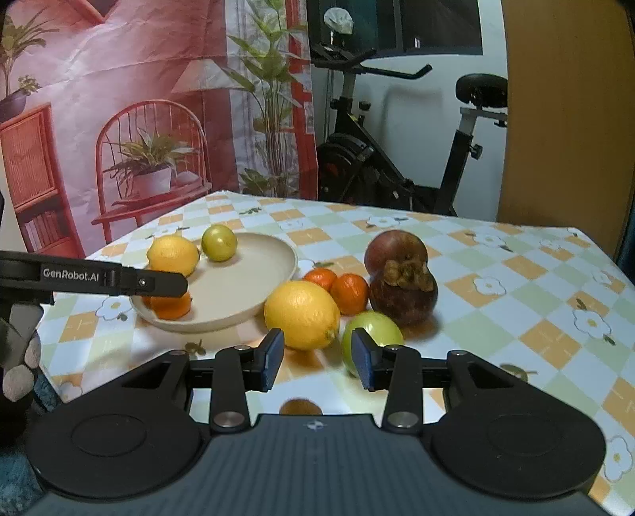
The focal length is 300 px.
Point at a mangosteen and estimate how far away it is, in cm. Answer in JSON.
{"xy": [403, 296], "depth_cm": 23.1}
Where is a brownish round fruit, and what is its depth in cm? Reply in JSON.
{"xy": [395, 249], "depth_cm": 28.6}
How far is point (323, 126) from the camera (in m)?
1.586
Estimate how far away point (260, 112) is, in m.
1.060
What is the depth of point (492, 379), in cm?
6.9
